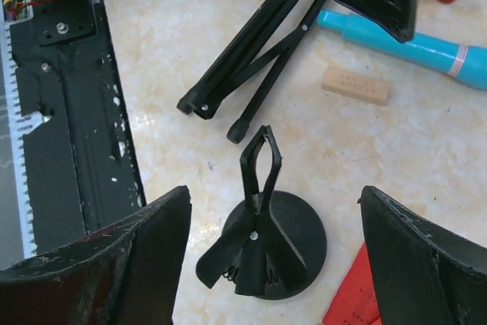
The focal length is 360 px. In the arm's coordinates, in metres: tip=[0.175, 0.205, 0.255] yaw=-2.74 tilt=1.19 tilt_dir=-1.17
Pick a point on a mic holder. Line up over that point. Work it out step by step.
Mic holder: pixel (274, 234)
Spot straight below the gripper: (277, 237)
Error right in the image ≈ 0.000 m
Error up in the image ≈ -0.014 m
Image right, in the arm's axes = (cos(yaw), sin(yaw)) = (cos(-2.74), sin(-2.74)) = (-0.920, -0.391)
Image up, in the arm's axes = (-sin(yaw), cos(yaw)) = (0.391, -0.920)
Move = error right · image right + error up · image up = 0.000 · (-0.920, -0.391) + (-0.014) · (0.391, -0.920) = (-0.005, 0.013) m
Target = tip + move = (0.175, 0.205) + (-0.005, 0.013) = (0.170, 0.218) m
Length of the move = √((-0.005)² + 0.013²) = 0.014 m
Lined up before moving (within 0.02 m)? 0.014 < 0.02, so yes
